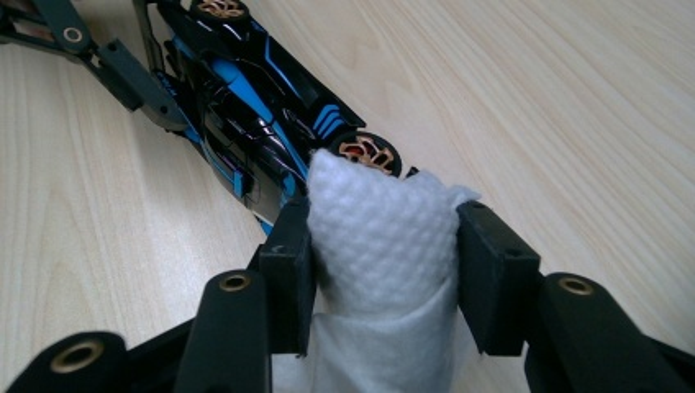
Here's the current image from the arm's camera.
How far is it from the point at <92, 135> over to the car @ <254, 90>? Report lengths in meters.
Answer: 0.121 meters
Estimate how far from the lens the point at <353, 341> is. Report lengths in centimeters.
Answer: 8.5 centimeters
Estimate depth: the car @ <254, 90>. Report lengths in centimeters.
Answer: 12.2 centimeters
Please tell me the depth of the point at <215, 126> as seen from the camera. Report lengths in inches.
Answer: 5.1 inches
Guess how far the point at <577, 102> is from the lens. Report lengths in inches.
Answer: 7.8 inches
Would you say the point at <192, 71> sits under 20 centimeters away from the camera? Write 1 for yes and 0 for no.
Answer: 1
